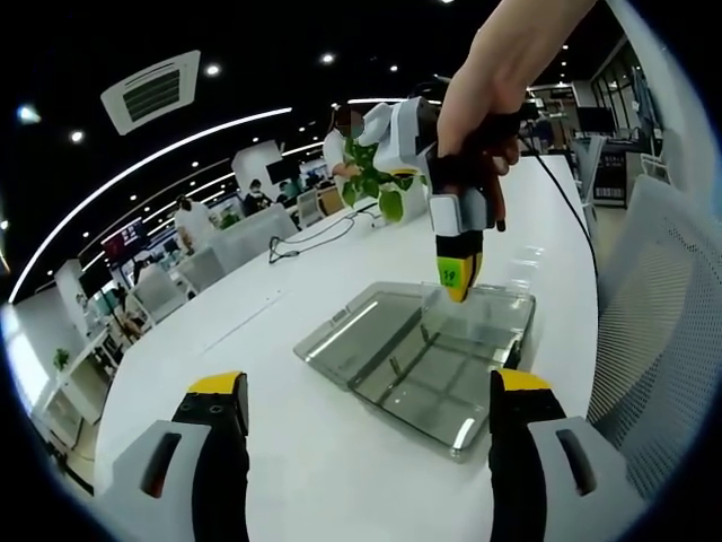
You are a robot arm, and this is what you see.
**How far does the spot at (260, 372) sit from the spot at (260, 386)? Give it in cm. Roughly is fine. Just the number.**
3

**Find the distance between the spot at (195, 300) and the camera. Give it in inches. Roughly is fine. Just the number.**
31

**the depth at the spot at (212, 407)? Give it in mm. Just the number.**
67

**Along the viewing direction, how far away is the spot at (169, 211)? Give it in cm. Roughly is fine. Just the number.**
406

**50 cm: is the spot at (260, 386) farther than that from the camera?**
No.

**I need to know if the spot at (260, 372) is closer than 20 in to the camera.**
Yes.

